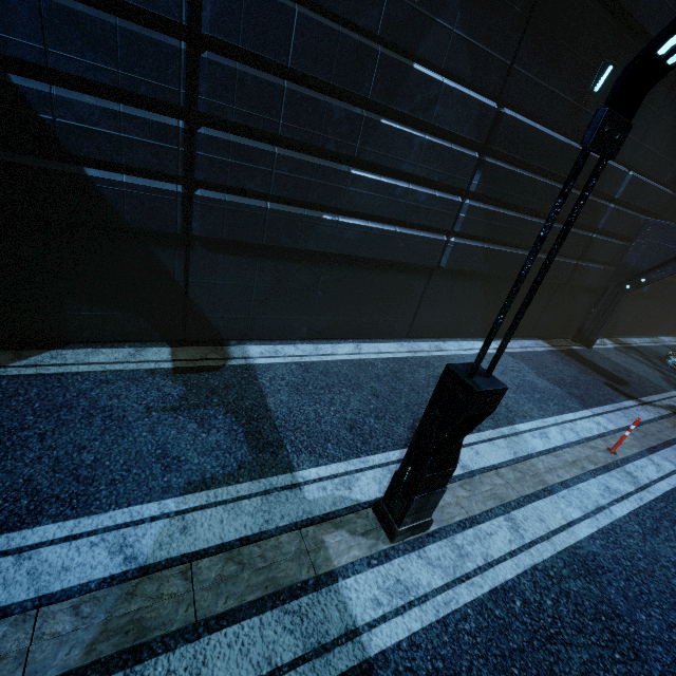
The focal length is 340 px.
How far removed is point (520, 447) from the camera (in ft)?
22.4

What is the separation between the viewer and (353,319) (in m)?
8.77

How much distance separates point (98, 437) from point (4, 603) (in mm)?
1954

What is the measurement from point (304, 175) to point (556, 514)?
23.6 ft

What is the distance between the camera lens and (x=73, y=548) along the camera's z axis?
137 inches

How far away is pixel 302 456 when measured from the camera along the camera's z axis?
5246 millimetres

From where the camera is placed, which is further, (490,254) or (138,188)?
(490,254)

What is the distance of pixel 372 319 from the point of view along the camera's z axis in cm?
905

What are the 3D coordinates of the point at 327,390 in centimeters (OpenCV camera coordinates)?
(-21, 107, 691)

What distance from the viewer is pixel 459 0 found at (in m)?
6.01

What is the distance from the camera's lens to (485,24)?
21.0ft

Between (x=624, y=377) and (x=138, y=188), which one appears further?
(x=624, y=377)

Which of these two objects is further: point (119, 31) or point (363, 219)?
point (363, 219)

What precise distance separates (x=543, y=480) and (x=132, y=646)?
6322mm

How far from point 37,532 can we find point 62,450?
44.0 inches

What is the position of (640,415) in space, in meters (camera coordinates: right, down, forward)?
(8.43, 2.16, 9.41)

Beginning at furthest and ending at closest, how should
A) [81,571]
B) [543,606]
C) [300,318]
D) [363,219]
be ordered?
[300,318], [363,219], [543,606], [81,571]

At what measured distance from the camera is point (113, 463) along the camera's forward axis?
4398 millimetres

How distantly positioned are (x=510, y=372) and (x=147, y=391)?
9.19 meters

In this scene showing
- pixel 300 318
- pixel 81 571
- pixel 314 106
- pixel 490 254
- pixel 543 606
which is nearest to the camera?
pixel 81 571

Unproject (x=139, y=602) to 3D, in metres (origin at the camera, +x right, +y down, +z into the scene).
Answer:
(-1.88, 2.51, 3.21)

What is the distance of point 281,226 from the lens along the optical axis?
6.52m

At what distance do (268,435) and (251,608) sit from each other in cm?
236
